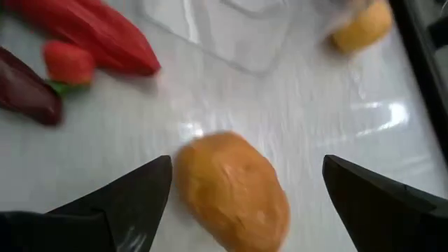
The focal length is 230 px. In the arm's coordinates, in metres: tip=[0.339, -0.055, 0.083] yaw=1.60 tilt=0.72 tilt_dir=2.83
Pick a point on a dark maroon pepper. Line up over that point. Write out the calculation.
Dark maroon pepper: at (29, 97)
Going straight down, the gripper lands at: (230, 172)
Offset right in the picture ≈ -0.125 m
Offset up in the picture ≈ 0.046 m
Picture right, in the arm's axes = (cos(yaw), sin(yaw)) = (cos(1.60), sin(1.60)) = (-0.029, 1.000)
Picture up, in the arm's axes = (-sin(yaw), cos(yaw)) = (-1.000, -0.029)
Move = offset right * picture right + offset up * picture up = -0.125 * (-0.029, 1.000) + 0.046 * (-1.000, -0.029) = (-0.042, -0.126) m
Goal = tip + move = (0.339, -0.055) + (-0.042, -0.126) = (0.297, -0.181) m
Length of the move = sqrt((-0.042)^2 + (-0.126)^2) = 0.133 m
Already lined up (within 0.02 m)? 0.133 >= 0.02, so no
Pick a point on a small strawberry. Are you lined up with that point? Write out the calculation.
Small strawberry: at (68, 60)
Going straight down, the gripper lands at: (230, 172)
Offset right in the picture ≈ -0.107 m
Offset up in the picture ≈ 0.073 m
Picture right, in the arm's axes = (cos(yaw), sin(yaw)) = (cos(1.60), sin(1.60)) = (-0.029, 1.000)
Picture up, in the arm's axes = (-sin(yaw), cos(yaw)) = (-1.000, -0.029)
Move = offset right * picture right + offset up * picture up = -0.107 * (-0.029, 1.000) + 0.073 * (-1.000, -0.029) = (-0.070, -0.109) m
Goal = tip + move = (0.339, -0.055) + (-0.070, -0.109) = (0.269, -0.164) m
Length of the move = sqrt((-0.070)^2 + (-0.109)^2) = 0.130 m
Lined up (within 0.02 m)? 0.130 >= 0.02, so no
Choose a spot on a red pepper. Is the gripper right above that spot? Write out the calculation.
Red pepper: at (82, 21)
Going straight down, the gripper lands at: (230, 172)
Offset right in the picture ≈ -0.102 m
Offset up in the picture ≈ 0.103 m
Picture right, in the arm's axes = (cos(yaw), sin(yaw)) = (cos(1.60), sin(1.60)) = (-0.029, 1.000)
Picture up, in the arm's axes = (-sin(yaw), cos(yaw)) = (-1.000, -0.029)
Move = offset right * picture right + offset up * picture up = -0.102 * (-0.029, 1.000) + 0.103 * (-1.000, -0.029) = (-0.100, -0.105) m
Goal = tip + move = (0.339, -0.055) + (-0.100, -0.105) = (0.239, -0.160) m
Length of the move = sqrt((-0.100)^2 + (-0.105)^2) = 0.145 m
Lined up (within 0.02 m)? 0.145 >= 0.02, so no
